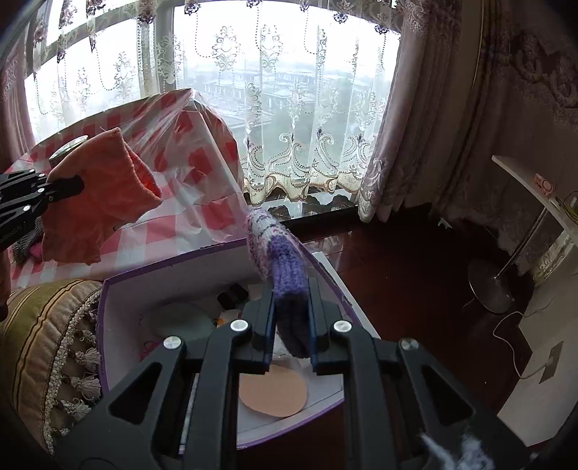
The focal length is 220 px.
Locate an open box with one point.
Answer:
(108, 325)

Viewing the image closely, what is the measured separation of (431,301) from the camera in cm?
90.7

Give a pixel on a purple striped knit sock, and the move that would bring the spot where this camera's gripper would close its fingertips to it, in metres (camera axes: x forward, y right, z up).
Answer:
[274,252], offset (-0.010, -0.011, 0.022)

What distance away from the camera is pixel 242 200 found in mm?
392

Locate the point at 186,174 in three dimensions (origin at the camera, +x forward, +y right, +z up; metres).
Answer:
(0.392, -0.206, 0.099)

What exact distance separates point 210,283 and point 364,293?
79.8 cm

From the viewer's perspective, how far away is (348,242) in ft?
3.880

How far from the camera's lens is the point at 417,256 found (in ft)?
3.698

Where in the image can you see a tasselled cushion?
(47, 347)

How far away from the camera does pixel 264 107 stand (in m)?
0.807

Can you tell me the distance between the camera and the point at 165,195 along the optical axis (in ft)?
1.273

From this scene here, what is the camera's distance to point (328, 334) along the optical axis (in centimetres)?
7.6

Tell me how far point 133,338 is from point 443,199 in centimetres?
169.3

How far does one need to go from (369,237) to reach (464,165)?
798 mm

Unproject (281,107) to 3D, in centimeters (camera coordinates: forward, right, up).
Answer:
(83.8, -4.6, 48.7)

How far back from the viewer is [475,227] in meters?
1.213

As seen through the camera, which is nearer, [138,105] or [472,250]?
[138,105]

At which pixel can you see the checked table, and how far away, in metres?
(173, 231), 0.323 metres

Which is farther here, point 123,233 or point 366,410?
point 123,233

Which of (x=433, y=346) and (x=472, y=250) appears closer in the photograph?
(x=433, y=346)

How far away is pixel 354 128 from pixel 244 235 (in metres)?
0.925
